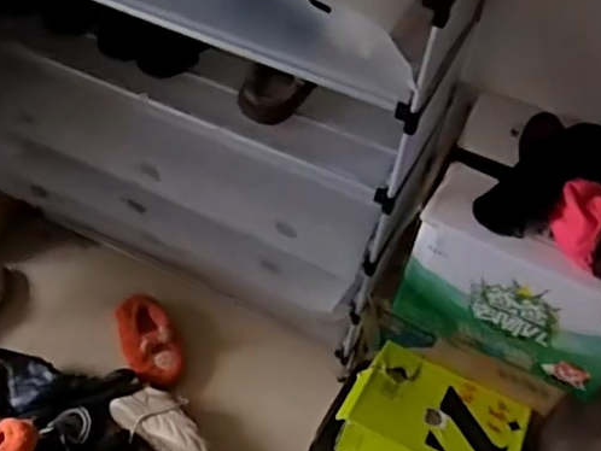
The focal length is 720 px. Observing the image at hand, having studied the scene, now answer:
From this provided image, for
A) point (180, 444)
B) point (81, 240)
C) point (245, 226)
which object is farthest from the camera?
point (81, 240)

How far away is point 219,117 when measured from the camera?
1203 millimetres

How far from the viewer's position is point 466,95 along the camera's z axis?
124.0cm

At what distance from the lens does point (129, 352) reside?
1561 mm

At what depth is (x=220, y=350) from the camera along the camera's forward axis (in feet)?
5.314

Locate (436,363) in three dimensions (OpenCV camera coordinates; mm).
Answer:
(253, 259, 1363)

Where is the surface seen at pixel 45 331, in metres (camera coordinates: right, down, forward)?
(-0.596, 0.246, 1.639)

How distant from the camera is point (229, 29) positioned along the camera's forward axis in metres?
1.082

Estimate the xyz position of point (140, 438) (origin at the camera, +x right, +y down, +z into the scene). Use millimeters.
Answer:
(-324, 432, 1425)

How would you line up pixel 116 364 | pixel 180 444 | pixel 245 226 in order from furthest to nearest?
pixel 116 364, pixel 180 444, pixel 245 226

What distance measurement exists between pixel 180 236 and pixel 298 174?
0.266 metres

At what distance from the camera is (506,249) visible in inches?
41.87

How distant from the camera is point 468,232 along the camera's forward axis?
108.0cm

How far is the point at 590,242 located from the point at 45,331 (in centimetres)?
118.6

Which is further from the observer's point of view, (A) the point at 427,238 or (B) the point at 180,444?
(B) the point at 180,444

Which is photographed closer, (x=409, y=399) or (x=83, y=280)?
(x=409, y=399)

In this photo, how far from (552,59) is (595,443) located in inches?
32.15

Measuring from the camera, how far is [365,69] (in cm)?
98.7

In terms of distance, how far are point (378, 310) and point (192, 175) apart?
1.452ft

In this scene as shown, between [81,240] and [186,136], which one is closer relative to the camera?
[186,136]

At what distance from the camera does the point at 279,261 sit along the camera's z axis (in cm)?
121.3

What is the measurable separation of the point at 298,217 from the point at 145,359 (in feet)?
1.905

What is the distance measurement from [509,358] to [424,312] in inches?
6.43
